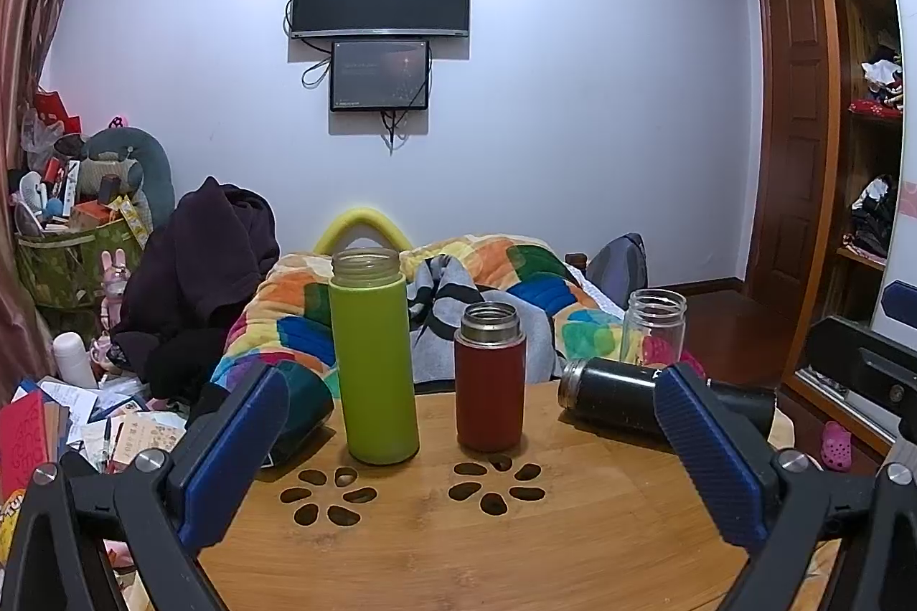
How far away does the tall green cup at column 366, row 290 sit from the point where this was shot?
Maybe 12.2 in.
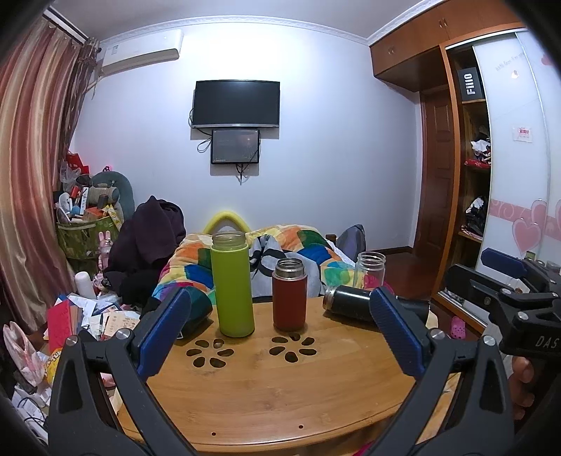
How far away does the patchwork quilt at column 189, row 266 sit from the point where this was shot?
Maybe 31.4 in.
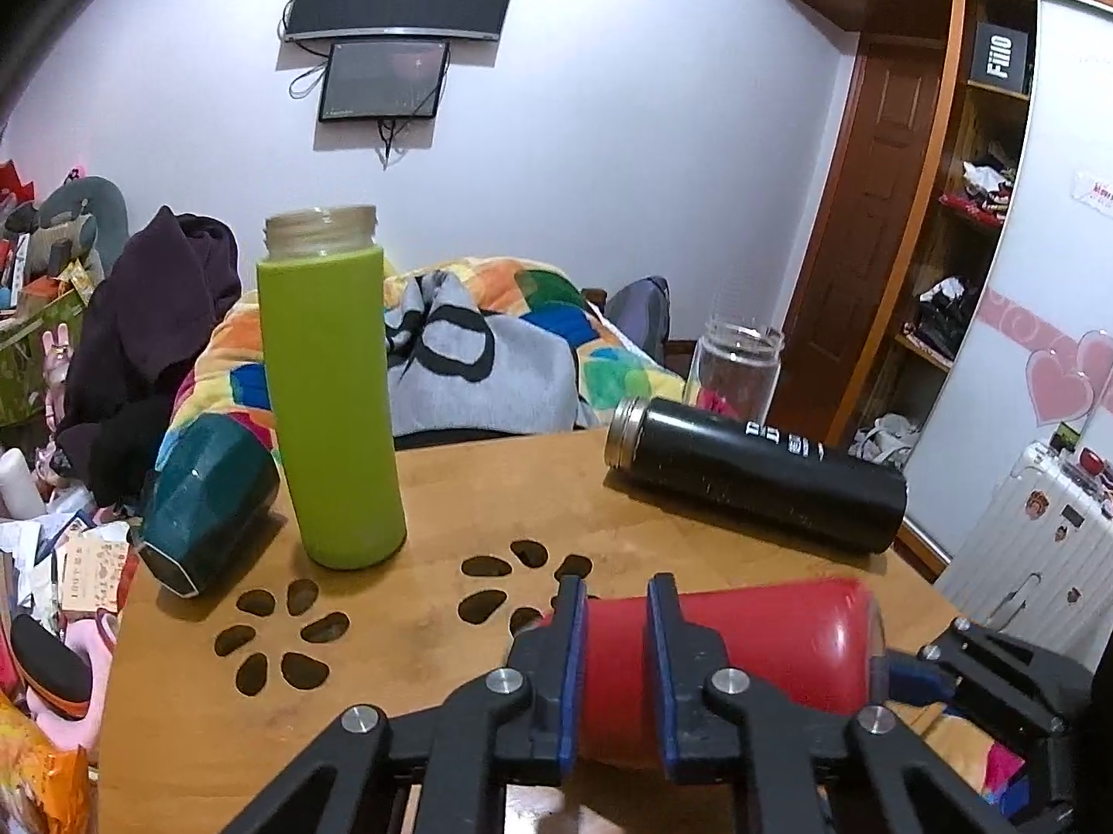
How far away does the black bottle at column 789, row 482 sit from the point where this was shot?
Maybe 11.5 in.
